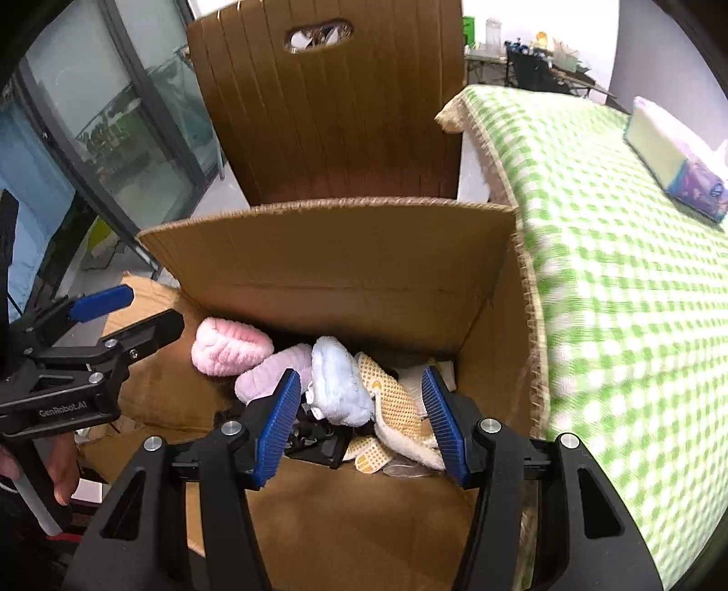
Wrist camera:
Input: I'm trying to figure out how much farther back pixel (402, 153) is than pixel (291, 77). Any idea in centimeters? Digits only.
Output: 8.6
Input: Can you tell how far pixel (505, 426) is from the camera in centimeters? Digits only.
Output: 7.0
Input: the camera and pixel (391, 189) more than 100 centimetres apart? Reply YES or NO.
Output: NO.
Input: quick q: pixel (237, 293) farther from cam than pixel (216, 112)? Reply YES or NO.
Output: NO.
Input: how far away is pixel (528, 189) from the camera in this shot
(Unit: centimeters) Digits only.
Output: 12.6
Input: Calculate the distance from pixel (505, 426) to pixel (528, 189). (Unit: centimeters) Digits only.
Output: 12.4
